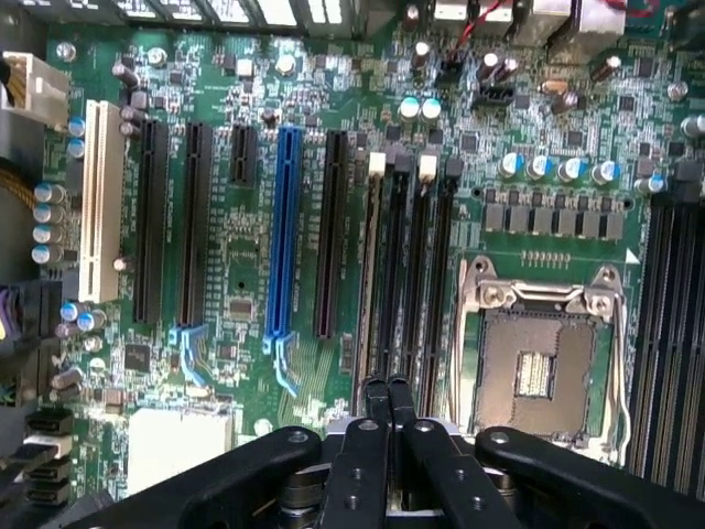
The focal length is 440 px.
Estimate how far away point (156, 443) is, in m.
0.193
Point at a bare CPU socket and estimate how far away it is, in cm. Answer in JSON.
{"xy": [540, 357], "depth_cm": 19.2}
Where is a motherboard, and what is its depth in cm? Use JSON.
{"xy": [243, 255], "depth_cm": 19.7}
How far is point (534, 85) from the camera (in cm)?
18.8
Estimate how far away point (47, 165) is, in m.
0.196
